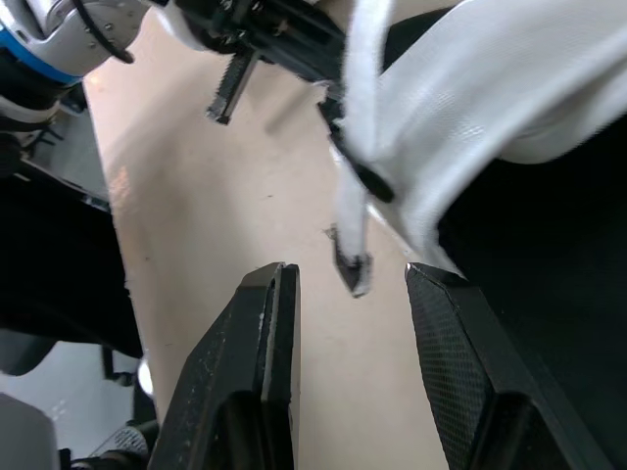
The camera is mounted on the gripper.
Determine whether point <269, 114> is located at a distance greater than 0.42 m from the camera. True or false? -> False
